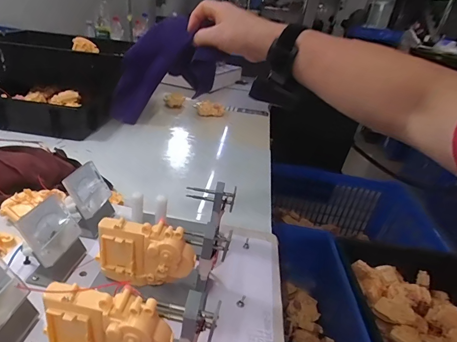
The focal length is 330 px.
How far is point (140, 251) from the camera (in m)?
0.326
